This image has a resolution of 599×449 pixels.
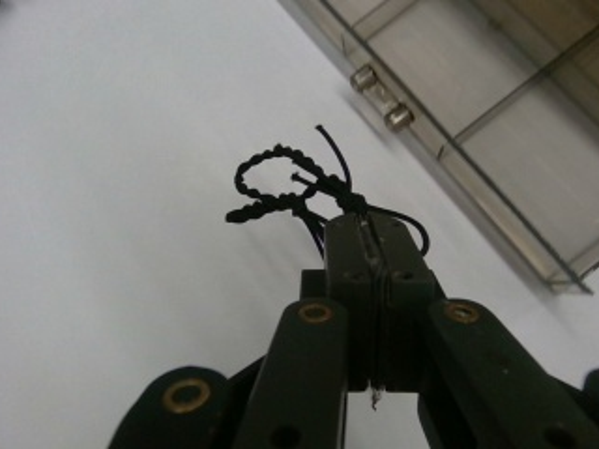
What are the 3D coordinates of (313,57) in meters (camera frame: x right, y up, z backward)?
(0.008, 0.087, -0.211)

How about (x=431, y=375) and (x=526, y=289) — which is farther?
(x=526, y=289)

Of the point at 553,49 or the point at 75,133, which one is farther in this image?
the point at 75,133

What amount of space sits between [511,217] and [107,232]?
0.626 feet

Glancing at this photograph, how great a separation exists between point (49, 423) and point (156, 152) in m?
0.140

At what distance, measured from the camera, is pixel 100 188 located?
21.9 centimetres

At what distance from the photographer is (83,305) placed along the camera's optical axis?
0.683 feet

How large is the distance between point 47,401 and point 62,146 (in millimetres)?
130

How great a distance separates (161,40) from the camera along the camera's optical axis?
22.9 cm

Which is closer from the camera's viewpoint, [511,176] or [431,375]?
[431,375]

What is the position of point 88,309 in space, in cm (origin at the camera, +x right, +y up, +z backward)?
(-10.4, -4.2, -20.7)

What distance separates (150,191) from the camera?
0.213 meters

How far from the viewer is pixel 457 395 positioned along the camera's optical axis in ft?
0.190

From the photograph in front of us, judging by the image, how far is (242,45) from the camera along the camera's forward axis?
220mm

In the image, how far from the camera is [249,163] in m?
0.205

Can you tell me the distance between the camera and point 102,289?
208 millimetres

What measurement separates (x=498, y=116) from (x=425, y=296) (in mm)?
147
